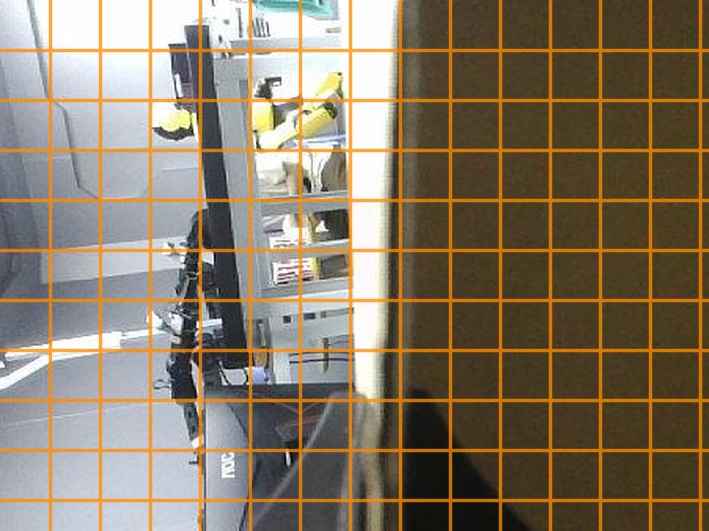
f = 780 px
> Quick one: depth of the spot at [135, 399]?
Roughly 401cm.
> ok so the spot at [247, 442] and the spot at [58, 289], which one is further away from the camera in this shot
The spot at [58, 289].
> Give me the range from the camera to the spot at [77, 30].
Roughly 468cm.
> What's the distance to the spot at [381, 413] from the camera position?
Roughly 11cm.
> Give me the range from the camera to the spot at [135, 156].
Roughly 496cm.
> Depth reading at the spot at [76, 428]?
Roughly 387cm.
